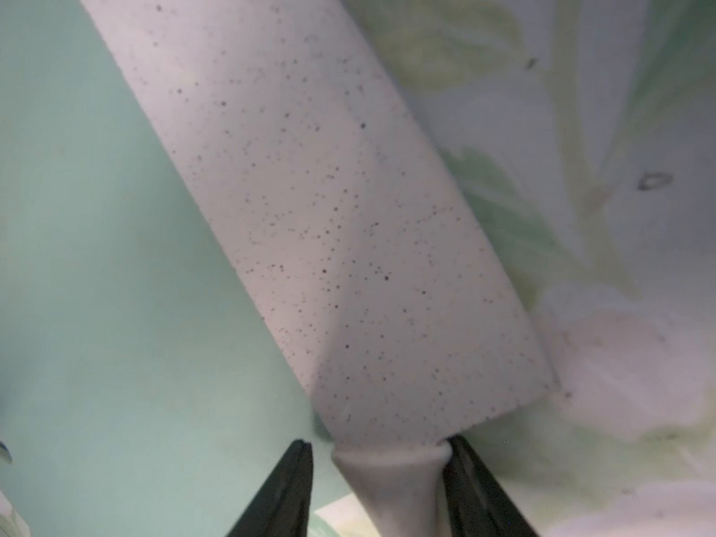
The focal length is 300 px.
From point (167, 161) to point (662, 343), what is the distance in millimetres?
149

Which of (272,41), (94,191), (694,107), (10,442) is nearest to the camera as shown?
(694,107)

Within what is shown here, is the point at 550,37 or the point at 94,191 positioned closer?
the point at 550,37

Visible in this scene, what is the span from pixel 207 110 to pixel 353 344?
0.076 meters

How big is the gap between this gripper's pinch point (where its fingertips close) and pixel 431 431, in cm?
2.1

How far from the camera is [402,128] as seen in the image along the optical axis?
0.075 metres

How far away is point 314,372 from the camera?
0.291 feet

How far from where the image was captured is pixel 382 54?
2.95 inches

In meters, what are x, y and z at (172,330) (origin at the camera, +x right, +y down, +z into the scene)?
(-0.075, 0.024, 0.123)

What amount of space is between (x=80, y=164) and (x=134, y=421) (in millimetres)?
109

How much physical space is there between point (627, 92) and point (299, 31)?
2.99 inches

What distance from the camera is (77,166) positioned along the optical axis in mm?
120

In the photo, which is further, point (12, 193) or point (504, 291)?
point (12, 193)

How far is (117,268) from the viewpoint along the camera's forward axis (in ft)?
0.411

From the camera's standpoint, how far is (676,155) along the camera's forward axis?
61mm

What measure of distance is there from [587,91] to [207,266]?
0.386 ft

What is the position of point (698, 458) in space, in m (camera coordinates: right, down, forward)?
(0.084, 0.044, 0.071)

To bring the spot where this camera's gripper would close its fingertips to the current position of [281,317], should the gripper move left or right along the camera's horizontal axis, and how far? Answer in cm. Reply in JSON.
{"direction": "left", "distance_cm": 3.1}

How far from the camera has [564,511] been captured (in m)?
0.085

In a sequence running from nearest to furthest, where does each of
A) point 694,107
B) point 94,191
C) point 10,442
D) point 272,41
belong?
point 694,107
point 272,41
point 94,191
point 10,442

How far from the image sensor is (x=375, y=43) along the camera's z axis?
7.5 centimetres

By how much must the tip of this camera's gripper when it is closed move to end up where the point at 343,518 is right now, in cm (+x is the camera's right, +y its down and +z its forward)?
(-1.3, 3.8, 2.2)

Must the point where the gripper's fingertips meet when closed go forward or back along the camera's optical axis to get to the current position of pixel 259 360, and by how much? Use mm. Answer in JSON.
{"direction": "forward", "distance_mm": 18}

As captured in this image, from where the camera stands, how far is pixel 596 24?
0.201ft

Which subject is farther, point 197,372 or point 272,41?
point 197,372

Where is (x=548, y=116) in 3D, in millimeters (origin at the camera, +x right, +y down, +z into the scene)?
(43, -32, 67)

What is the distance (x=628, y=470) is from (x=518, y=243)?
64 millimetres
